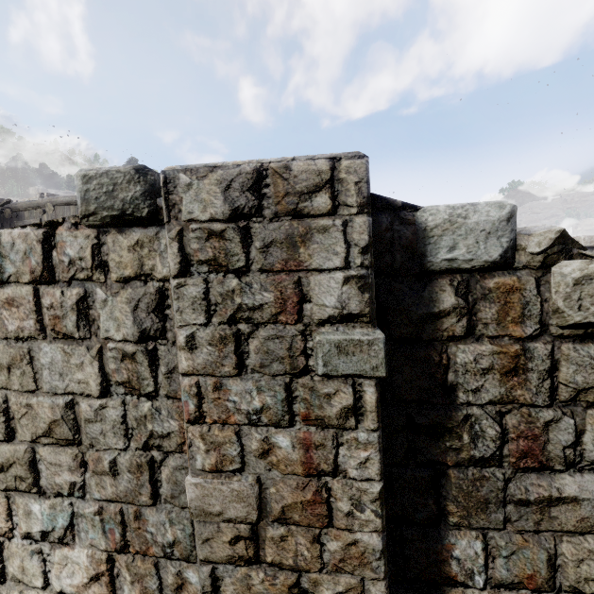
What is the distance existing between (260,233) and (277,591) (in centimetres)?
239

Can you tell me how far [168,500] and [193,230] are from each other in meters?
2.26

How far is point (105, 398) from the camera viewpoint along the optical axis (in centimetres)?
255

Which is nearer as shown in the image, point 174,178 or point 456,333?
point 174,178

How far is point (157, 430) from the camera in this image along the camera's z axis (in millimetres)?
2513

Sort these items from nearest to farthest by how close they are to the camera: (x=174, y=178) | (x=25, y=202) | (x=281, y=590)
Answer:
(x=174, y=178), (x=281, y=590), (x=25, y=202)

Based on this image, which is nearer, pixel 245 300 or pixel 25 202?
pixel 245 300

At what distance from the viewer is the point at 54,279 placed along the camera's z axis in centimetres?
252

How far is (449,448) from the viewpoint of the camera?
222 cm

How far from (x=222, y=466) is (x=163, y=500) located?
1.02 metres

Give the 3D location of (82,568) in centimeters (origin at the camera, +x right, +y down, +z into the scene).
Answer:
(-193, 244, 274)

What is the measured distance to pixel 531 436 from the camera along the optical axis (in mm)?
2141

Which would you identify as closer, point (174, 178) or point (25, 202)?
point (174, 178)

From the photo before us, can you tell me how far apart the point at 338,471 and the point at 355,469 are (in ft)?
0.36

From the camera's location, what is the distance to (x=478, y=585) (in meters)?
2.29

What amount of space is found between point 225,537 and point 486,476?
191cm

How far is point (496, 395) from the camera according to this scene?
7.04 feet

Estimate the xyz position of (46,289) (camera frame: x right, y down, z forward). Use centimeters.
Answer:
(-209, -7, 254)

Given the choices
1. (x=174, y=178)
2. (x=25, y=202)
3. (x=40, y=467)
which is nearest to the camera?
(x=174, y=178)

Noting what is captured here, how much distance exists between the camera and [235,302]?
6.28 ft

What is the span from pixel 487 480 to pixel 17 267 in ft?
13.4

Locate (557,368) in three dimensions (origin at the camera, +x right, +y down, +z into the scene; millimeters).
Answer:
(1799, 493, 2081)

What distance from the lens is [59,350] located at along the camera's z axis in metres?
2.57
